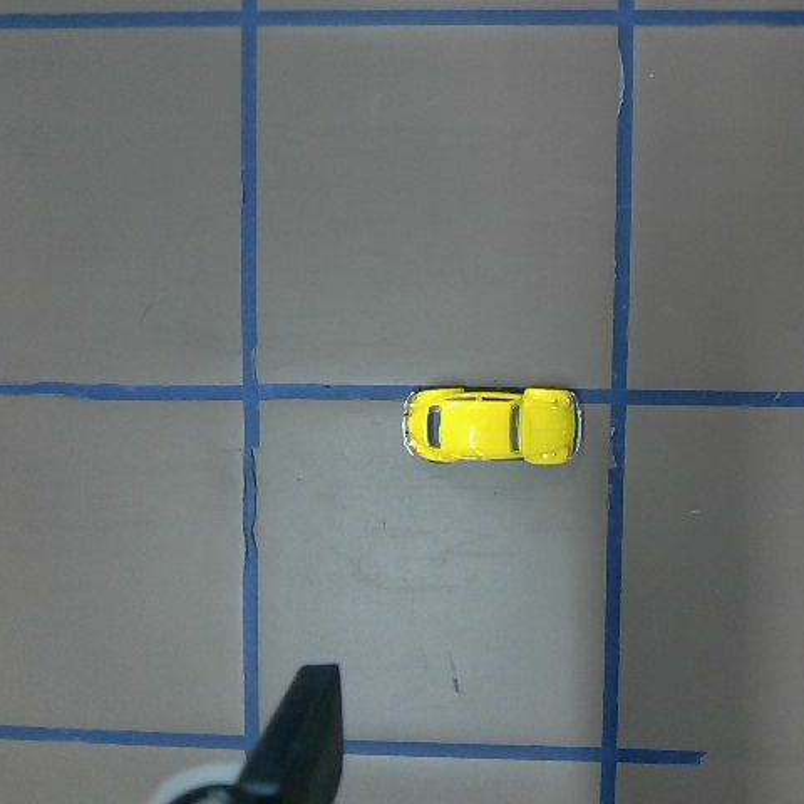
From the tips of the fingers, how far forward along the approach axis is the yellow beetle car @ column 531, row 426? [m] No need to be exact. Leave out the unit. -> 0.31
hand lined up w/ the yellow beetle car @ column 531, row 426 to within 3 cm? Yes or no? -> Yes
